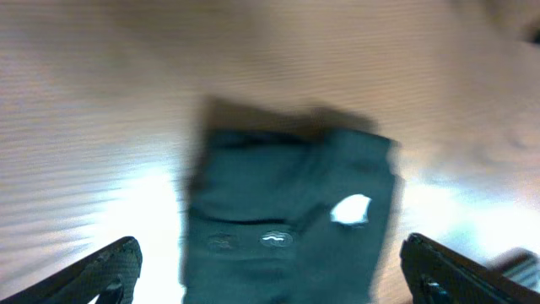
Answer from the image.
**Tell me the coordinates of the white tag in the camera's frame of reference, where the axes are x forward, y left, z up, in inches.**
(9.9, -2.8, -2.1)

